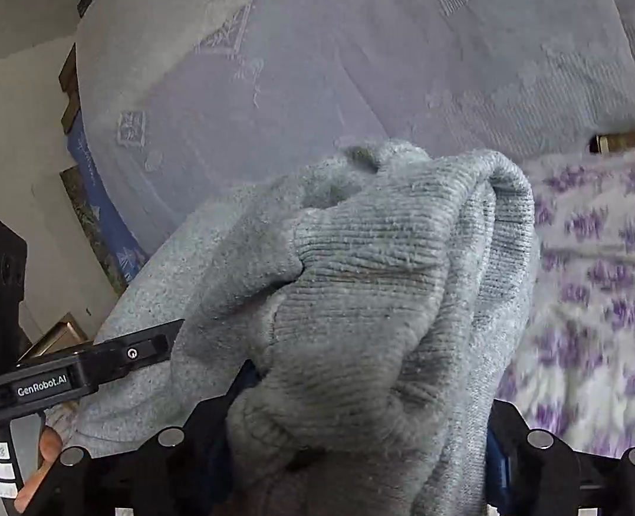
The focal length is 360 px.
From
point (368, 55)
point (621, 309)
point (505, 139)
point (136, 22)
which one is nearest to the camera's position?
point (621, 309)

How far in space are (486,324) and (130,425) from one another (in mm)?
139

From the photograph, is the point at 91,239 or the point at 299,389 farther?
the point at 91,239

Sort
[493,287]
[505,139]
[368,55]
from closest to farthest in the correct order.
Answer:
1. [493,287]
2. [505,139]
3. [368,55]

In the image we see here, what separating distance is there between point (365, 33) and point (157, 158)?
0.694 metres

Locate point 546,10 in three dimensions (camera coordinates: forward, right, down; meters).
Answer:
(0.341, 0.303, -0.353)

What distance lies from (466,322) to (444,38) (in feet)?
1.827

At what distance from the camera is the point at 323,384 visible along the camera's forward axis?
0.075m

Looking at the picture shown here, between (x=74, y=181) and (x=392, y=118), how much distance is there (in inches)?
64.34

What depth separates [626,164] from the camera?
13.89 inches

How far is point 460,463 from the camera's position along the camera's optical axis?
2.83 inches

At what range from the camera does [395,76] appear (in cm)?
56.8

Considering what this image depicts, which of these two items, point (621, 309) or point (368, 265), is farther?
point (621, 309)

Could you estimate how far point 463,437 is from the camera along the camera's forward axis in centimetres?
7.5

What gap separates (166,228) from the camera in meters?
1.125

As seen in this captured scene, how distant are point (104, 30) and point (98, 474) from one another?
1218 millimetres

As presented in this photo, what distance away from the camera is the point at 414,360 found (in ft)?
0.254

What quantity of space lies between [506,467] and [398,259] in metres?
0.056

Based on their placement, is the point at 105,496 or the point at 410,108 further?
the point at 410,108

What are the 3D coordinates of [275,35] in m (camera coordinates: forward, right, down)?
(0.639, -0.097, -0.453)

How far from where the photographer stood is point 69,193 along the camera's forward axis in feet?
5.058

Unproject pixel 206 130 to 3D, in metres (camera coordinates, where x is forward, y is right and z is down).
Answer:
(0.844, -0.282, -0.319)

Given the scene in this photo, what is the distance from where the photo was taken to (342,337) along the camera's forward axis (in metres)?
0.082
